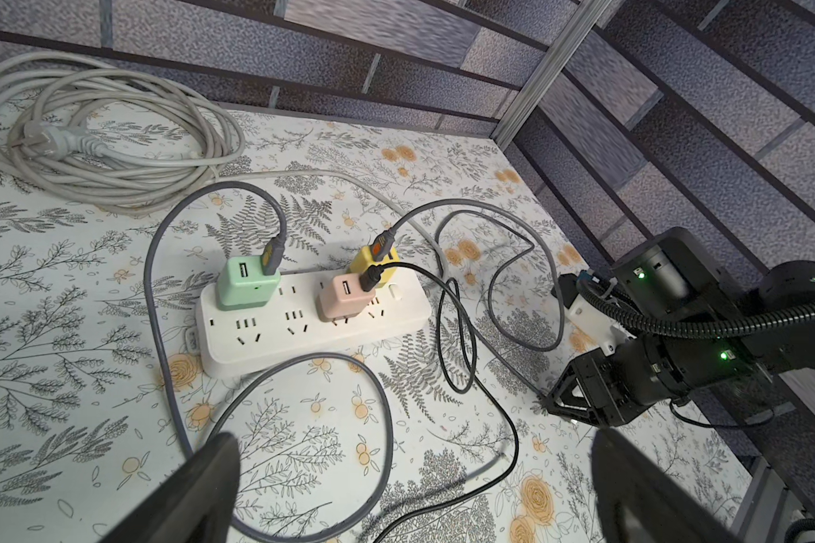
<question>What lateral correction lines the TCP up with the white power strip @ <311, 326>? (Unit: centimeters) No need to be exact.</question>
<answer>9 cm left.</answer>
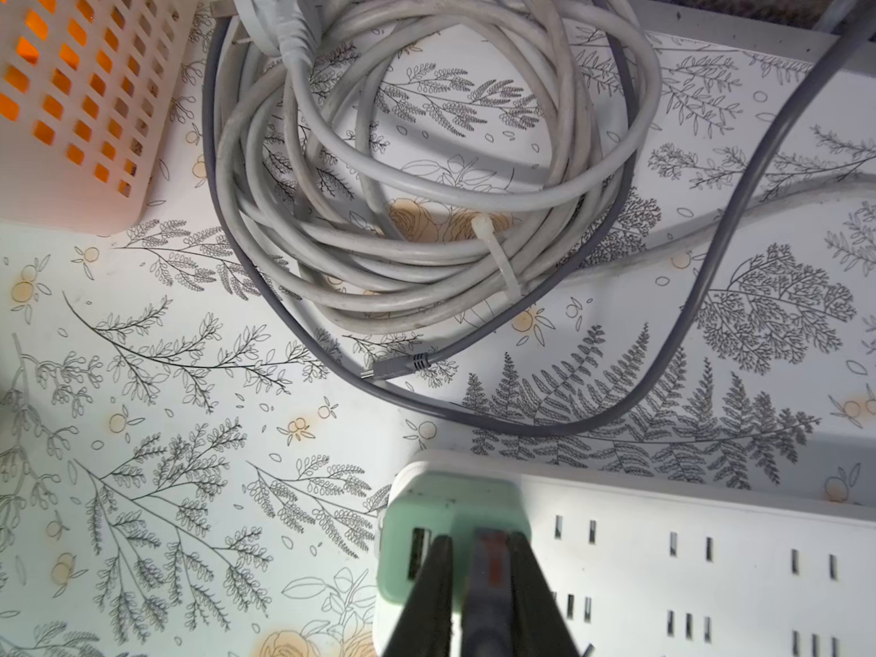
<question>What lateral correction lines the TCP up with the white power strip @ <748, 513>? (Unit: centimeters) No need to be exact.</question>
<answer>10 cm right.</answer>
